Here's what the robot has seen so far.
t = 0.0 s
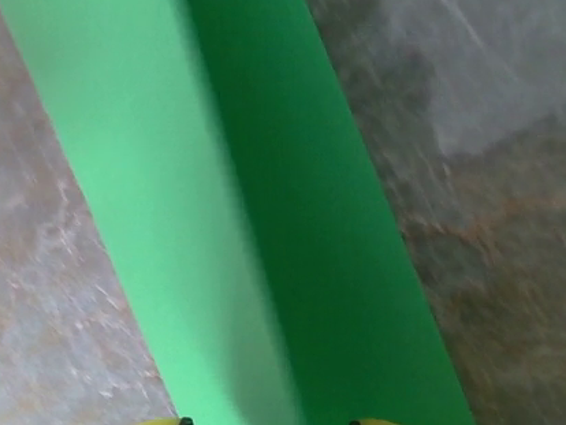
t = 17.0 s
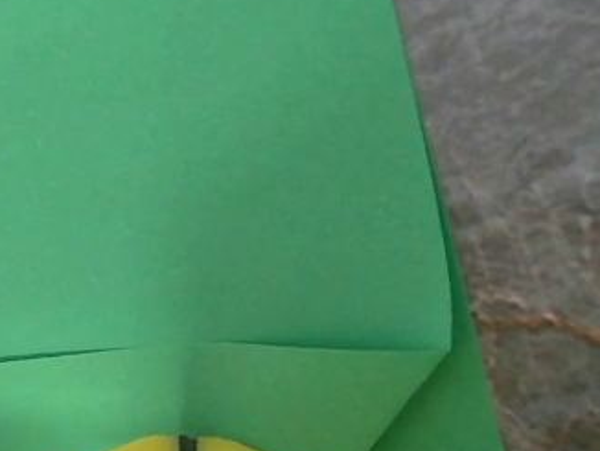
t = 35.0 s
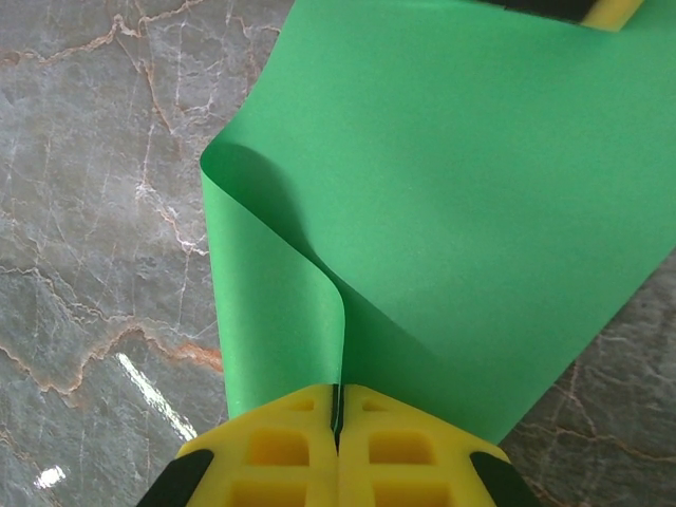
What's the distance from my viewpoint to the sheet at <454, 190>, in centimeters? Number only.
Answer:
8.2
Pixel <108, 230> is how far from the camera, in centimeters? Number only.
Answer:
13.2
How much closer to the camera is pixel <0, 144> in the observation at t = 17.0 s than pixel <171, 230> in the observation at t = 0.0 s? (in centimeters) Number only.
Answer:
2.0
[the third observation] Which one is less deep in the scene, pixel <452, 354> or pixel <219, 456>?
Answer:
pixel <219, 456>
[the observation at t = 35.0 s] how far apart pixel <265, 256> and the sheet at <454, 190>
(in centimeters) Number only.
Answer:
4.6
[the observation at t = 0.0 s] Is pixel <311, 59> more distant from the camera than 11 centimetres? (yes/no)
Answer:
no
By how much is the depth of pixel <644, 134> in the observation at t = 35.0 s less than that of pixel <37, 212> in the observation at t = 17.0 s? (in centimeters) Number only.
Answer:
2.7
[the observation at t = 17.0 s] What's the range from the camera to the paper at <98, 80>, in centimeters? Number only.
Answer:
8.3
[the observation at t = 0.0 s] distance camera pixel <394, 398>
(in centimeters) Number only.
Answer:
9.0
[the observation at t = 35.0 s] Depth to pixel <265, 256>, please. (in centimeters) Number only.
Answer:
9.8
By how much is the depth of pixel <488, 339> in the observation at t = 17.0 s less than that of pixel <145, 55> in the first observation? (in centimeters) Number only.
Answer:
2.9
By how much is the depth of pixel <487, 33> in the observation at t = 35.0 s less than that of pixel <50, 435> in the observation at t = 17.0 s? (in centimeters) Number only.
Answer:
3.0
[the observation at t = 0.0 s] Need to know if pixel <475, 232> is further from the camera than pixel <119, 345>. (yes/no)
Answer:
no
